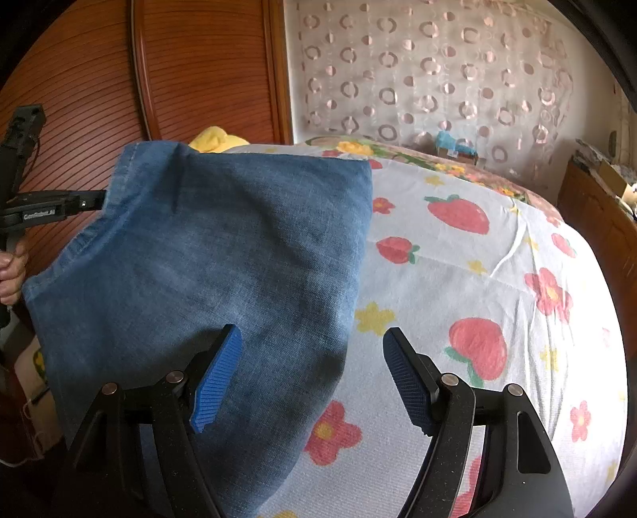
Estimate the distance that separates point 213,134 and the bed seen at 498,255. A rough figure will do. Answer: 73 centimetres
Estimate depth: point 213,134. A rough figure will do. Answer: 60 centimetres
Depth reading at the bed seen at 498,255? A rough figure will do. Answer: 18 centimetres
